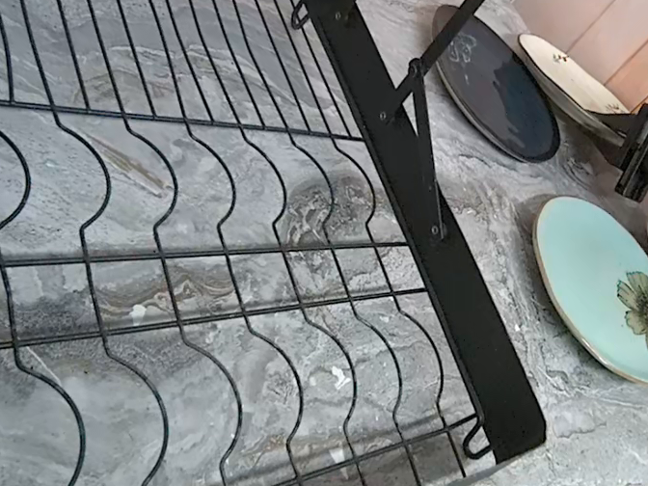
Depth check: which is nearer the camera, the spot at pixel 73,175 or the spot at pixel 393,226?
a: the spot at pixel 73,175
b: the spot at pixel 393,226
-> a: the spot at pixel 73,175
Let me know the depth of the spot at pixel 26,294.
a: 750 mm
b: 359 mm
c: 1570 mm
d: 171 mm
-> b: 359 mm
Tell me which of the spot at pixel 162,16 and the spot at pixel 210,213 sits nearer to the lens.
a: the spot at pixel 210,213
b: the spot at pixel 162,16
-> a: the spot at pixel 210,213
